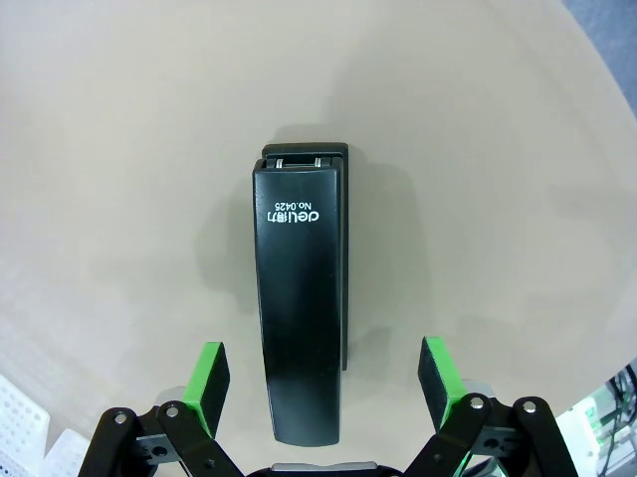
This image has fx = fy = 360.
- the glossy oblong stapler at <299, 297> depth estimate: 4.6 inches
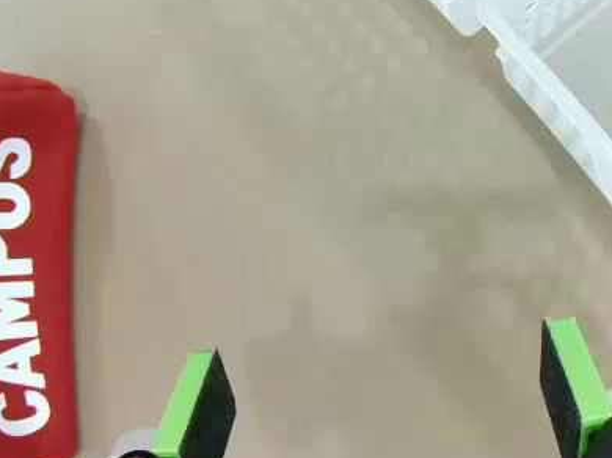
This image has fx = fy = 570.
- the point at <440, 33> depth estimate: 9.6 inches
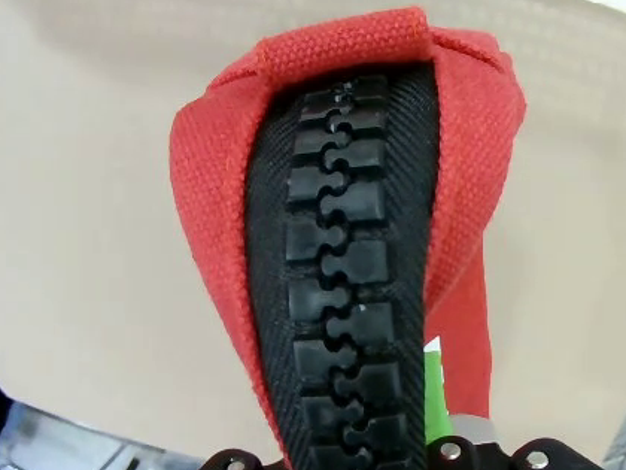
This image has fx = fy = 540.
- the pouch at <349, 305> depth estimate: 2.7 inches
